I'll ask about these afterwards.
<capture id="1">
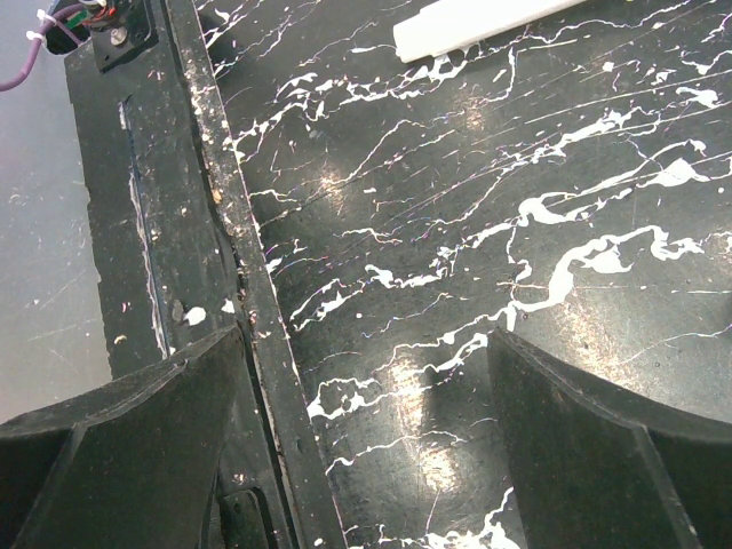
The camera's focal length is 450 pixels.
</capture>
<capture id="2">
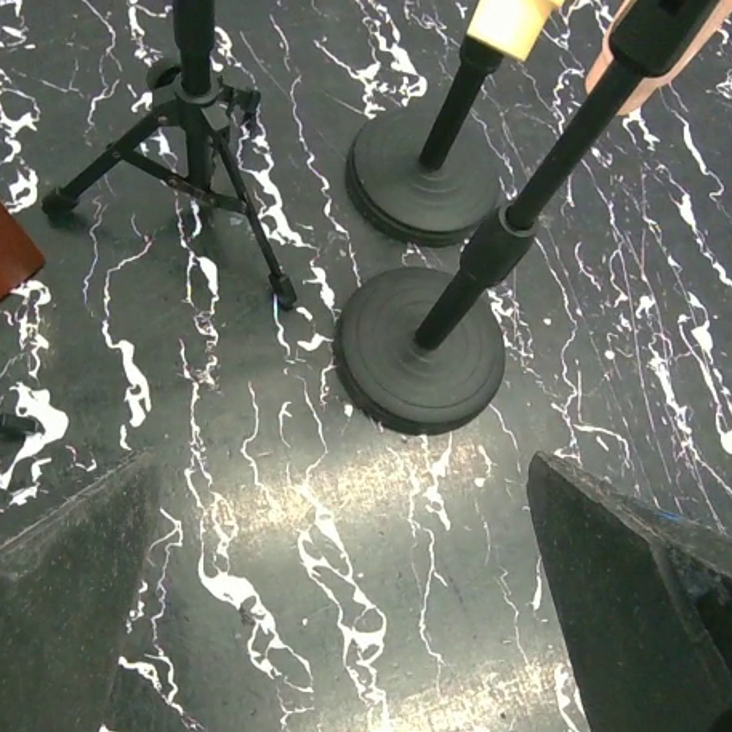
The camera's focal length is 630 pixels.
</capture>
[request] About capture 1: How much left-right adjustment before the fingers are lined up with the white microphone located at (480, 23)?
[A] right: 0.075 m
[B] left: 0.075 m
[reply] [A] right: 0.075 m
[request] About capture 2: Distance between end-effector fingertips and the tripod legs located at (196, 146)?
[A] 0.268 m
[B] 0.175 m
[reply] [A] 0.268 m
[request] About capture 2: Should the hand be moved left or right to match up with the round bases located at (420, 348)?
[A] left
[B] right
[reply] [B] right
